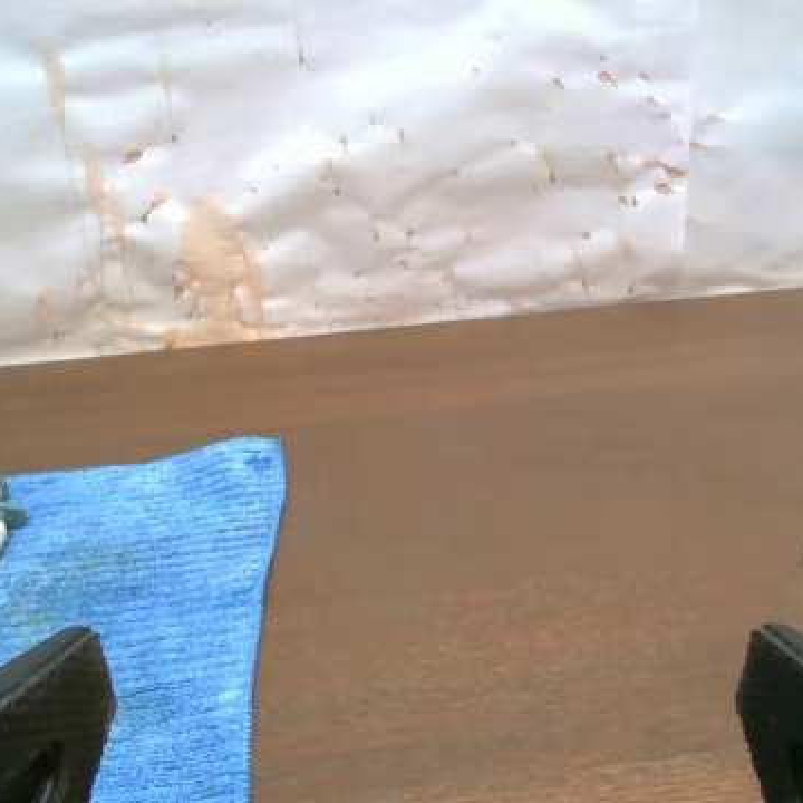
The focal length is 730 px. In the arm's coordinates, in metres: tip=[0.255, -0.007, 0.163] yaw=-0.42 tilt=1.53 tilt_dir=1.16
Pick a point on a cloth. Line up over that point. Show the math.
Cloth: pixel (152, 583)
Spot straight below the gripper: below the image
Offset right in the image ≈ -0.151 m
Offset up in the image ≈ 0.193 m
Image right, in the arm's axes = (cos(yaw), sin(yaw)) = (cos(-0.42), sin(-0.42)) = (0.913, -0.408)
Image up, in the arm's axes = (-sin(yaw), cos(yaw)) = (0.408, 0.913)
Move = offset right × image right + offset up × image up = -0.151 × (0.913, -0.408) + 0.193 × (0.408, 0.913) = (-0.059, 0.238) m
Target = tip + move = (0.255, -0.007) + (-0.059, 0.238) = (0.196, 0.231) m
Distance to move = √((-0.059)² + 0.238²) = 0.245 m
Lined up before moving (within 0.02 m)? 0.245 ≥ 0.02, so no
